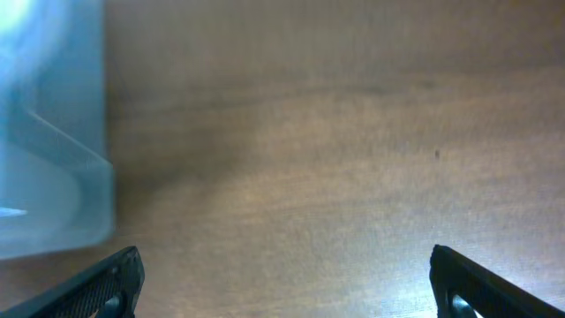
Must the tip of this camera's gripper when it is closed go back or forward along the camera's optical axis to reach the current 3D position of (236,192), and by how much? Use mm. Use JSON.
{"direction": "forward", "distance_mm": 166}

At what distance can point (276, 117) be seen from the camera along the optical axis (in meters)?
0.279

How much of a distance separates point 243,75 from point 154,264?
0.643ft

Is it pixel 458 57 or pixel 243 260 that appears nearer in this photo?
pixel 243 260

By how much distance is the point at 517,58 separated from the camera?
0.289 m

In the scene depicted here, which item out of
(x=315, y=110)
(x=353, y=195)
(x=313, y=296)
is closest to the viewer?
(x=313, y=296)

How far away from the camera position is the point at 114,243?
9.92 inches

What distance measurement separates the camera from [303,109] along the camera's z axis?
0.921 feet

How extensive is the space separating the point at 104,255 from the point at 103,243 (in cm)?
1.1

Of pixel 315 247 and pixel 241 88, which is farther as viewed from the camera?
pixel 241 88

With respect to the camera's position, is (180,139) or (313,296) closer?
(313,296)

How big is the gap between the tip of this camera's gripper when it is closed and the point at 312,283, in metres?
0.162

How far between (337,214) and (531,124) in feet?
0.673

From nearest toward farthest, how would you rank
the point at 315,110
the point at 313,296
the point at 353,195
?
the point at 313,296 < the point at 353,195 < the point at 315,110

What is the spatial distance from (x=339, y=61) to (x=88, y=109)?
25.9 centimetres

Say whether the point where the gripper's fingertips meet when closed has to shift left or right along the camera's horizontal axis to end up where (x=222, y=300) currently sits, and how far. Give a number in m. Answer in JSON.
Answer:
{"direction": "left", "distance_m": 0.048}

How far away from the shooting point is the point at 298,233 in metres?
0.249

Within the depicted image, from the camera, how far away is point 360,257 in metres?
0.242

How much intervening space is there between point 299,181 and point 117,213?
0.168m

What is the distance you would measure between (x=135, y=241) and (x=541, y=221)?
355mm

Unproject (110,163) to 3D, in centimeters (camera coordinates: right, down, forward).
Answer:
(-16.1, 0.5, 27.2)

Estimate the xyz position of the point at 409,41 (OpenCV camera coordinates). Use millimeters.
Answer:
(135, -123, 298)

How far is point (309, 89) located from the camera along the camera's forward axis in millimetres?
286

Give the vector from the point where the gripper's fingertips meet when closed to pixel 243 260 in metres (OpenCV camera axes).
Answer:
(-0.031, 0.052, 0.150)

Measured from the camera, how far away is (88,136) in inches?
10.96

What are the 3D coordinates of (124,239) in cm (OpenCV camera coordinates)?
(-13.8, 7.2, 25.2)

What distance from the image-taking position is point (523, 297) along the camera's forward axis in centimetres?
6.3
